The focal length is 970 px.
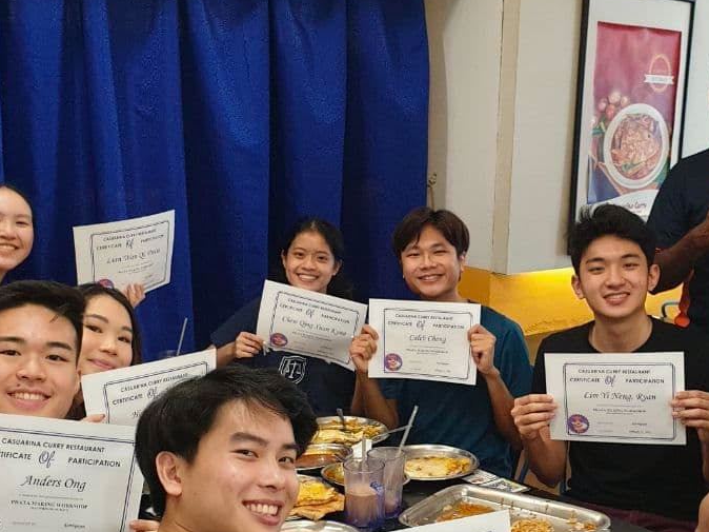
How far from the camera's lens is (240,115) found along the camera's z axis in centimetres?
360

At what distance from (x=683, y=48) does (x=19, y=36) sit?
2708 mm

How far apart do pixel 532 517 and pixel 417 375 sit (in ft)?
2.07

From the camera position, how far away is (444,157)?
13.5ft

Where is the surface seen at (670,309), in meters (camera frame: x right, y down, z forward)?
(1.39, 0.19, 4.12)

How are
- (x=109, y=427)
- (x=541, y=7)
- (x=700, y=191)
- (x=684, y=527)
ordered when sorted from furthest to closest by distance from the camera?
(x=541, y=7) → (x=700, y=191) → (x=684, y=527) → (x=109, y=427)

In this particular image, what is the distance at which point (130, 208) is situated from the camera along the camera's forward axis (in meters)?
3.44

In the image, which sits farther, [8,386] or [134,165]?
[134,165]

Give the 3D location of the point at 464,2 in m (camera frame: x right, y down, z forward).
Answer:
(0.45, -1.06, 3.93)

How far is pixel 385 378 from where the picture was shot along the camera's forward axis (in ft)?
9.42

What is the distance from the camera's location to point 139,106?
342cm

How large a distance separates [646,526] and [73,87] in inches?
89.9

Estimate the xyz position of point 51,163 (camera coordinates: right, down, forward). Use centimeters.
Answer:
(-96, -32, 322)

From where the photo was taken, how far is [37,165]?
3.20m

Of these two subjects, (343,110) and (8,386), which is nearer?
(8,386)

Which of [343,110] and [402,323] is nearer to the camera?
[402,323]

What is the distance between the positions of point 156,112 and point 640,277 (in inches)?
71.9

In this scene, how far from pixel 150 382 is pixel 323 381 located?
3.55ft

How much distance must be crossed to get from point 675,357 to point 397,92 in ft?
7.07

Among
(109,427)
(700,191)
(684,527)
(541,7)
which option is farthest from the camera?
(541,7)

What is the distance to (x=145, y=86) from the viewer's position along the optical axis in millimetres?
3421

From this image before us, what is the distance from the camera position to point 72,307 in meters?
1.89

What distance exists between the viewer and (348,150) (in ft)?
13.2
